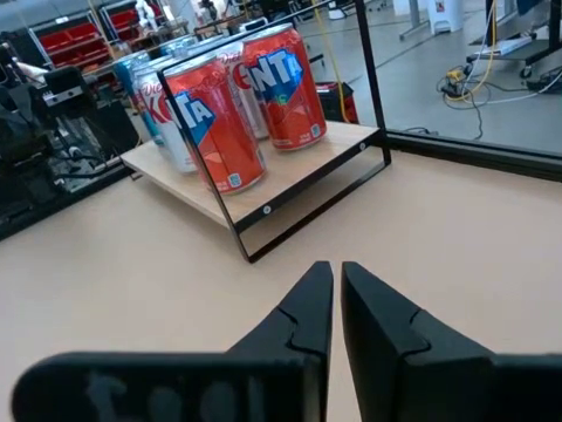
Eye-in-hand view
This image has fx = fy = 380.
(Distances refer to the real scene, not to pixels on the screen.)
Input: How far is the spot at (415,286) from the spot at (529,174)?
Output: 17.3 cm
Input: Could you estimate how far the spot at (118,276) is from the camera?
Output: 40.9 cm
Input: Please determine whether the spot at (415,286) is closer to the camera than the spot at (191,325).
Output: yes
